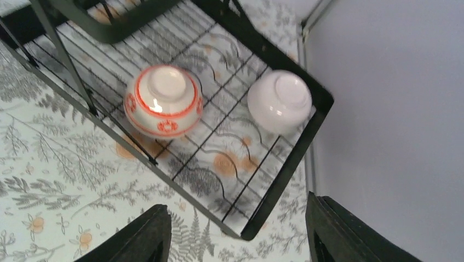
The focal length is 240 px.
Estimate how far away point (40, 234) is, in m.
0.278
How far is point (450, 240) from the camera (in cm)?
25.3
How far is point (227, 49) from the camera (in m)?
0.454
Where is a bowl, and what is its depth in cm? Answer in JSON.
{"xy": [163, 101], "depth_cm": 29.6}
